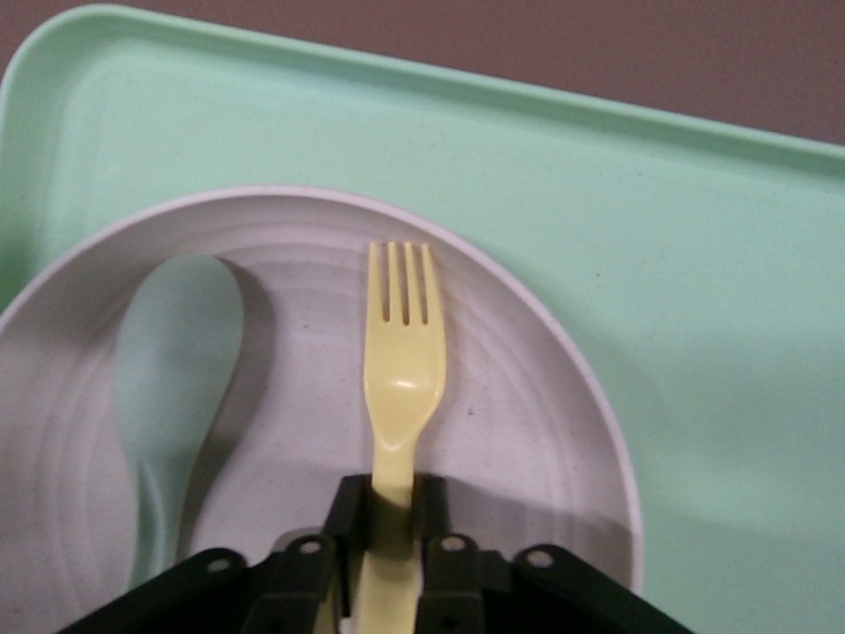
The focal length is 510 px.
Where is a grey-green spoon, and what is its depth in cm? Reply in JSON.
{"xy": [178, 355], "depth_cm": 14.5}
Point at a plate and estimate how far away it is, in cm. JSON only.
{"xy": [527, 396], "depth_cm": 15.4}
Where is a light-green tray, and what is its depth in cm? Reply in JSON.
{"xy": [687, 237], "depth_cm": 15.3}
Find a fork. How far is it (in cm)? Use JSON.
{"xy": [400, 383], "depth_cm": 14.9}
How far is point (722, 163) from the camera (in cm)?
15.1
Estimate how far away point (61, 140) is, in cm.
16.2
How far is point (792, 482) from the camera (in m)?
0.15
